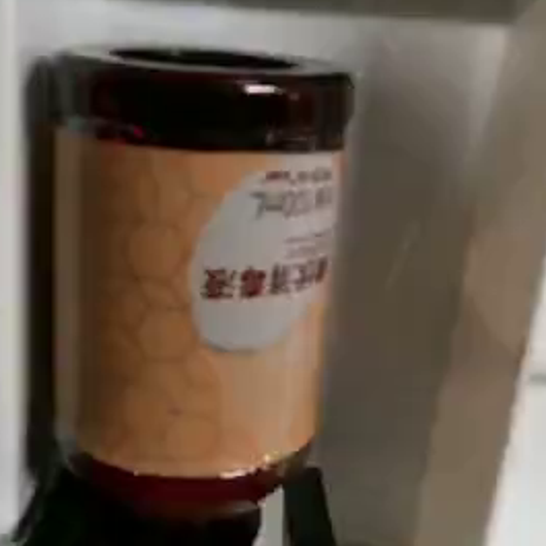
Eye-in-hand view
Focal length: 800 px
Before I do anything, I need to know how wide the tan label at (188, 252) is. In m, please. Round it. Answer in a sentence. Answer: Side to side, the width of the tan label at (188, 252) is about 0.04 m.
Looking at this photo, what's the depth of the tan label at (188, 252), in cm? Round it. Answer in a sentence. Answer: The camera sees the tan label at (188, 252) at a depth of 11 cm.
